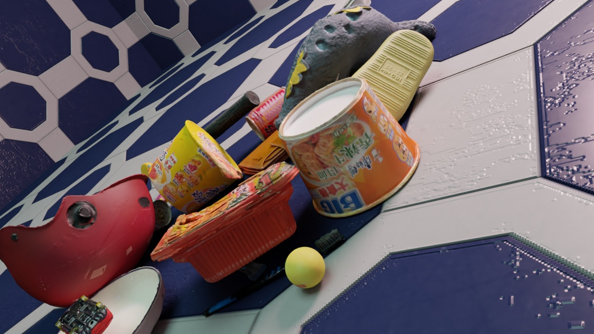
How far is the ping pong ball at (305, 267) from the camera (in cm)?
48.6
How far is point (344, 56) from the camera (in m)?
0.75
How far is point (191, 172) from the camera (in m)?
0.77
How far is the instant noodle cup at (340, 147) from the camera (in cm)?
58.7
